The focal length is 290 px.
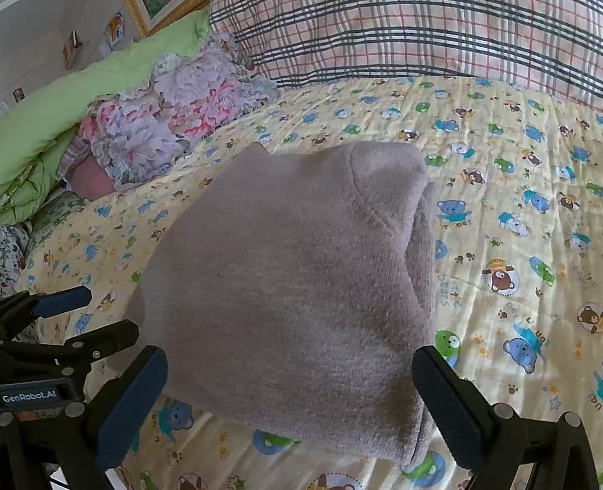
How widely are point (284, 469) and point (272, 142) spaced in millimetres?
451

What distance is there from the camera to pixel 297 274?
0.520ft

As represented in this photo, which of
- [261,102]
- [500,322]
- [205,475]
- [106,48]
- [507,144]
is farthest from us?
[106,48]

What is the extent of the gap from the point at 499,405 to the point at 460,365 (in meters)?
0.100

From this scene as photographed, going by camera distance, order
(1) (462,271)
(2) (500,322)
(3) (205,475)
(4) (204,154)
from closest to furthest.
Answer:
(3) (205,475), (2) (500,322), (1) (462,271), (4) (204,154)

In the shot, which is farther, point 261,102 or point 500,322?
point 261,102

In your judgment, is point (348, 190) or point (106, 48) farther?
point (106, 48)

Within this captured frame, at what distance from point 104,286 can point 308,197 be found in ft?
0.910

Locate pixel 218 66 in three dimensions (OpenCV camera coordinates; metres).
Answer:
(-0.196, -0.439, 0.599)

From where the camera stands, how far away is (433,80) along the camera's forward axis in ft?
1.343

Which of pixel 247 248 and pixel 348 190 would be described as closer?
pixel 247 248

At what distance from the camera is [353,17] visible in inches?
16.46

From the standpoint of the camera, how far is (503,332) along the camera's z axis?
157 mm

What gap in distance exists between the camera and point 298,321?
0.147m

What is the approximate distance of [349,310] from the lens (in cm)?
14.0

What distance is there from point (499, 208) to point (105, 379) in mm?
404

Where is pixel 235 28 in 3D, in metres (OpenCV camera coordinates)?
(-0.157, -0.549, 0.578)

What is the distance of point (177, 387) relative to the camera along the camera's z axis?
150mm

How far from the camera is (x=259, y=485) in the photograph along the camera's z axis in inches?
4.73

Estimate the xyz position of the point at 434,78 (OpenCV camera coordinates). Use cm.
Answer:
(23.3, -29.1, 41.3)

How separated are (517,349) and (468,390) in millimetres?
118

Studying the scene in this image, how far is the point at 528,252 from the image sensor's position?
7.62 inches

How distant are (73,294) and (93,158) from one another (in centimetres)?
49.8
